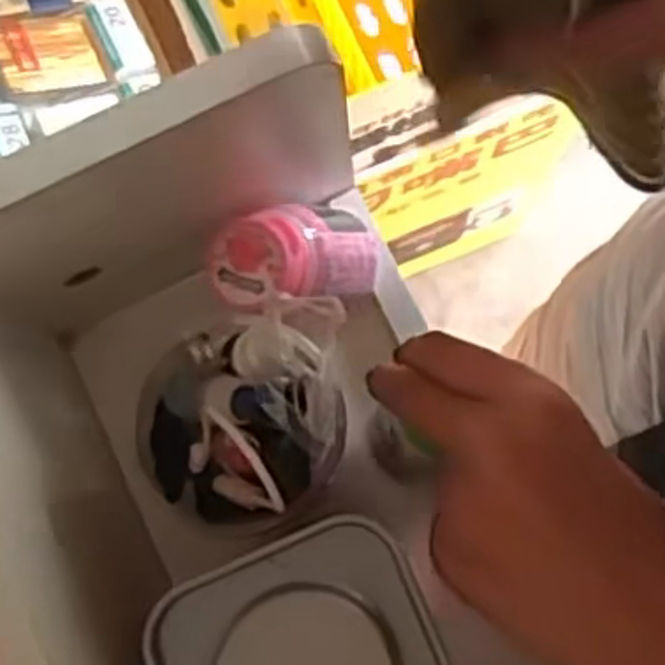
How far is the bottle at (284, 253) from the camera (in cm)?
43.9
